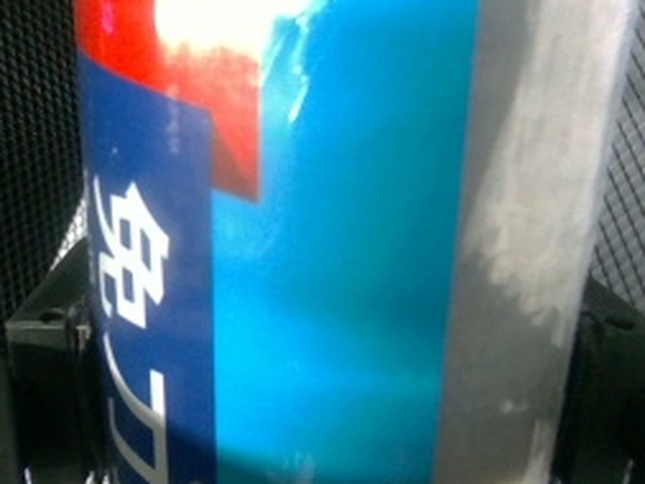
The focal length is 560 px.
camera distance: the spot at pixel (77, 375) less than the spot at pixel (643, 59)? yes
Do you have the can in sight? yes
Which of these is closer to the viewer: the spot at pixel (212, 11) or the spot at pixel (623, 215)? the spot at pixel (212, 11)
